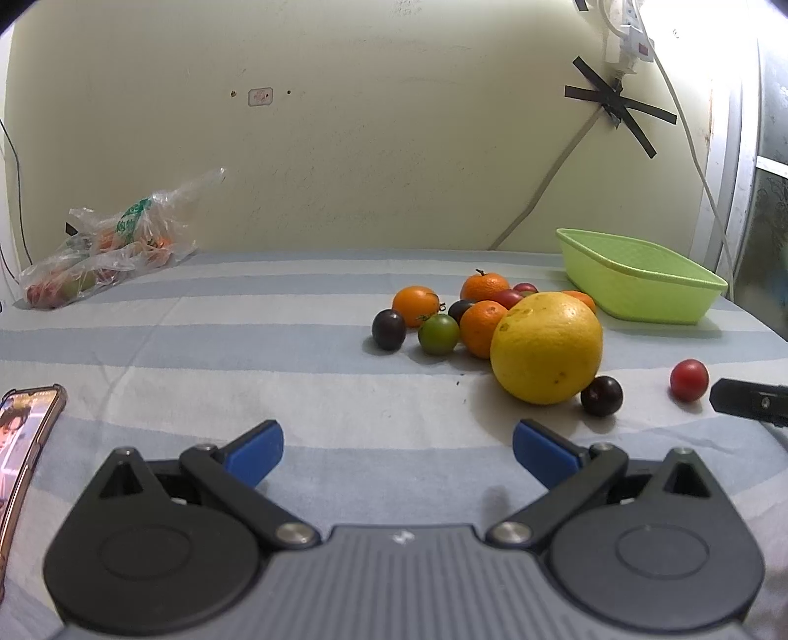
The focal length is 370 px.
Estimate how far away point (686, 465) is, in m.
0.07
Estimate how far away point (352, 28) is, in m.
0.34
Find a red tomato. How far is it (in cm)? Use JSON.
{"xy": [688, 376], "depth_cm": 19.5}
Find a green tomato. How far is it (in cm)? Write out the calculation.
Location: (439, 334)
Endpoints: (427, 353), (449, 316)
Size in pixels = √((449 - 427)² + (353 - 316)²) = 43 px
Real size ≈ 2.9 cm
Depth = focal length · real size / size in pixels = 370 · 2.9 / 43 = 25.0 cm
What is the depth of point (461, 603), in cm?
4.3
